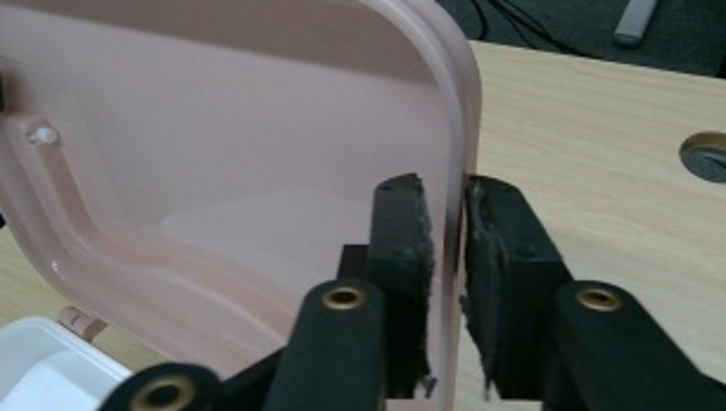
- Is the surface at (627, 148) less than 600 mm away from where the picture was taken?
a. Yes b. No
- a
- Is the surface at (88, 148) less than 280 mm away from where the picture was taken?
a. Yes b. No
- a
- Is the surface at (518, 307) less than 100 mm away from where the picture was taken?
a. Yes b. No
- a
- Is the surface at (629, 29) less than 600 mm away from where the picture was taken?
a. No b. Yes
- a
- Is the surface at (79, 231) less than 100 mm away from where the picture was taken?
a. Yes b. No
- b
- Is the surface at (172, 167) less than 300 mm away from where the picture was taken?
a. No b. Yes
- b
